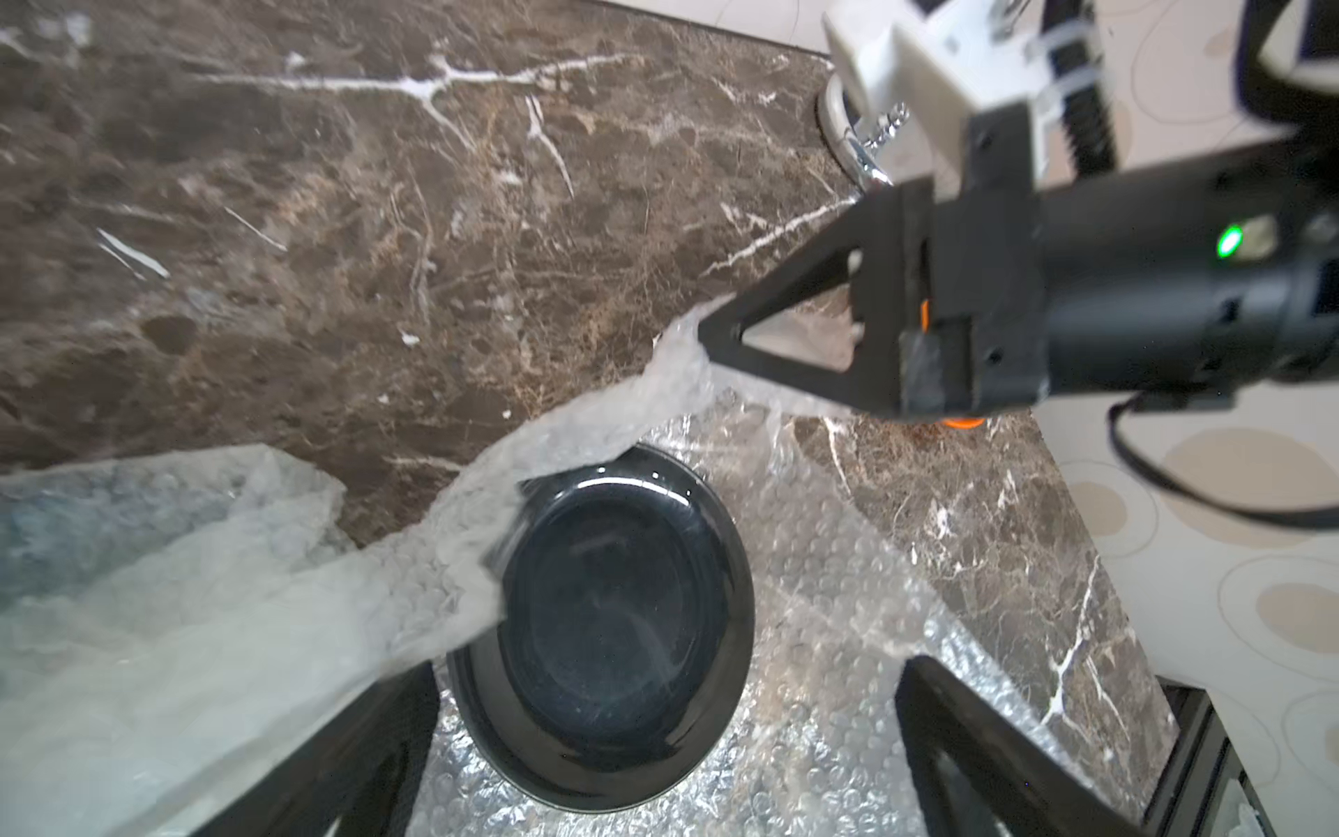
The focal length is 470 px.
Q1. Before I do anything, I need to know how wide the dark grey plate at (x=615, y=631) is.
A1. Approximately 0.127 m

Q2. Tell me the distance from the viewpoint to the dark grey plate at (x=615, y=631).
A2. Approximately 0.228 m

